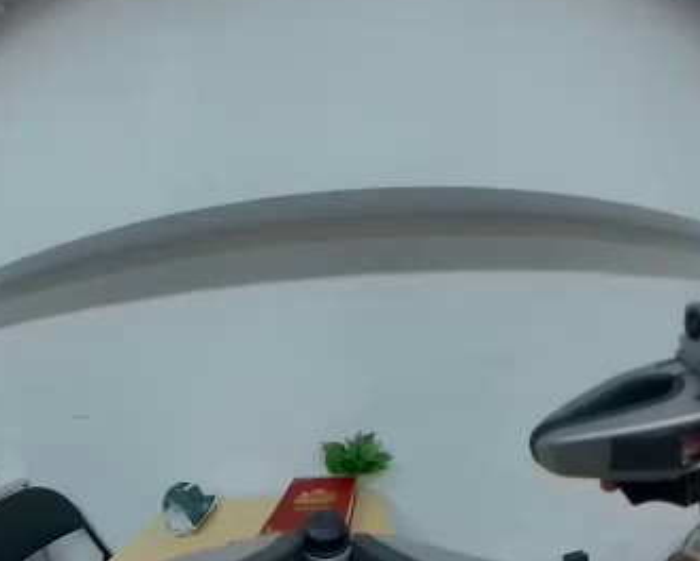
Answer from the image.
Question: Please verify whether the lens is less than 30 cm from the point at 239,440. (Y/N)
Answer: N

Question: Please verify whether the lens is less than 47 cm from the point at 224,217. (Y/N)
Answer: N

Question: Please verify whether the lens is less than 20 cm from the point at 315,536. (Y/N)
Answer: Y

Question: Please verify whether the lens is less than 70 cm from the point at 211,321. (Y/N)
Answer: N

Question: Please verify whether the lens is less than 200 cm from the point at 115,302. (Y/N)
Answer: Y

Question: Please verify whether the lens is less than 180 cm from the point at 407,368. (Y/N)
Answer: Y

